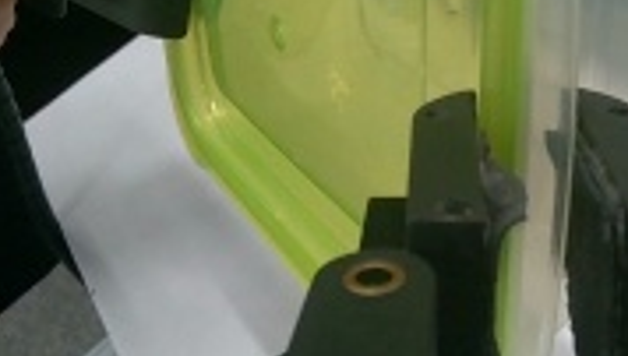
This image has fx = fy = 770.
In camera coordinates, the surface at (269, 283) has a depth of 32.8 centimetres.
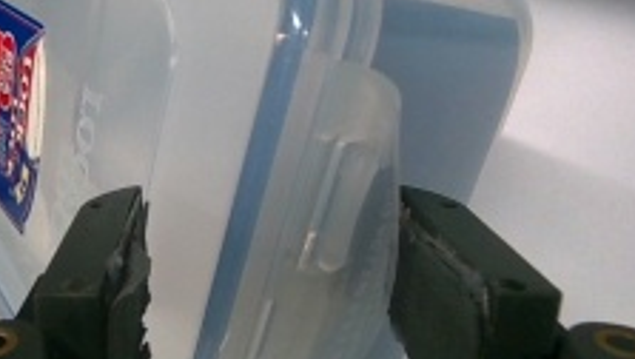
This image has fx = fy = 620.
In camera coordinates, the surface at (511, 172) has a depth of 16.8 centimetres.
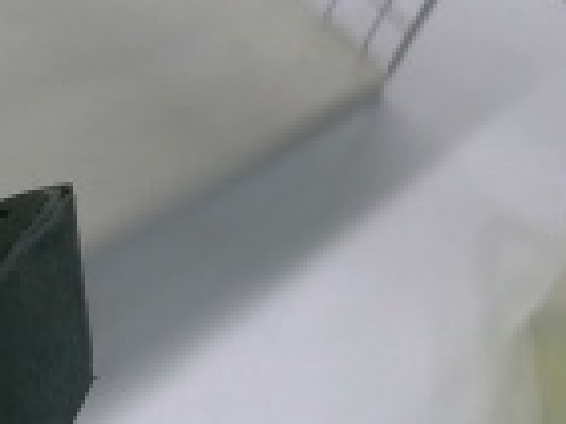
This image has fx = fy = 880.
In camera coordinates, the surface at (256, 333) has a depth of 31.2 centimetres.
